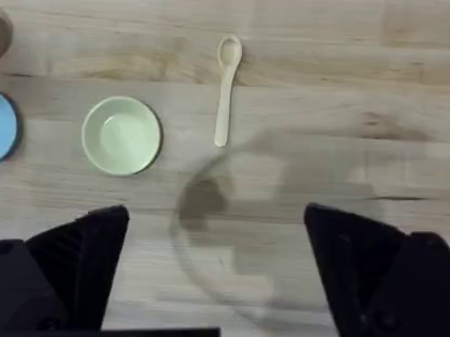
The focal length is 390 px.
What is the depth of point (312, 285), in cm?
39.8
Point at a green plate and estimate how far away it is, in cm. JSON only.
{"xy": [120, 128], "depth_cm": 39.8}
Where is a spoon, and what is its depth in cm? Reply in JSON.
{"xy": [230, 49], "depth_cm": 39.0}
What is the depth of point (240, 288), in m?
0.402
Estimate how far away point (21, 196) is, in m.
0.411
